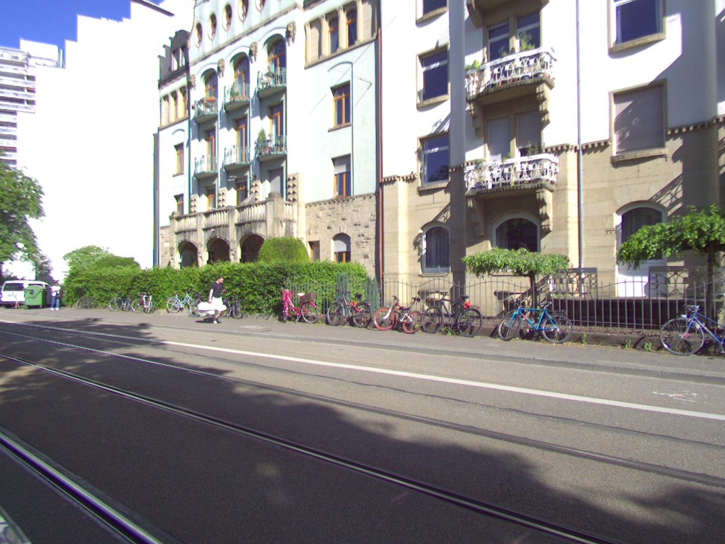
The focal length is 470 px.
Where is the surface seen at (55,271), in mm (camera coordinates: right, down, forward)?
(-34849, -25, 52665)

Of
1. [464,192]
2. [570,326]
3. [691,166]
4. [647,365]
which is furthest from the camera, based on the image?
[464,192]

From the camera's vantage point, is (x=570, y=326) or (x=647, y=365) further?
(x=570, y=326)

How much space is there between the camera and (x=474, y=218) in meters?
17.3

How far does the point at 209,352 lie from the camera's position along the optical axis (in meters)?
10.1

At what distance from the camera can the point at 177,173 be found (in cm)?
3261

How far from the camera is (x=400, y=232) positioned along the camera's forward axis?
66.6ft

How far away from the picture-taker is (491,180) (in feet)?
53.8

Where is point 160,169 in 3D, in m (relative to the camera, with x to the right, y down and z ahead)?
(-14.51, -7.13, 33.45)

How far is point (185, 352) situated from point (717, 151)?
15129 millimetres

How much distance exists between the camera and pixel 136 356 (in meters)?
9.51

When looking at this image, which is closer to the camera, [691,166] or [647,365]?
[647,365]

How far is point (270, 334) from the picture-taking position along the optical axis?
13.2m

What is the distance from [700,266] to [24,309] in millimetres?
33578

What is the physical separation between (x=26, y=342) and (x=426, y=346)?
10.4 m

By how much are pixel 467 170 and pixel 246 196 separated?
14166 mm

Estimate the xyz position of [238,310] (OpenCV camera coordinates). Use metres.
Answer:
(-4.69, 1.41, 17.67)

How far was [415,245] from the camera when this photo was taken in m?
20.1

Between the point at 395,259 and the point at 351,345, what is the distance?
9594 millimetres

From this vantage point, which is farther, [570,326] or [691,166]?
[691,166]

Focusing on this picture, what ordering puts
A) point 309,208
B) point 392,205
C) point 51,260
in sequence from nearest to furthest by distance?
point 392,205 < point 309,208 < point 51,260

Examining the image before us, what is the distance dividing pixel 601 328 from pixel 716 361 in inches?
117

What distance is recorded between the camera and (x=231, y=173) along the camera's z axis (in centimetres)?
2752
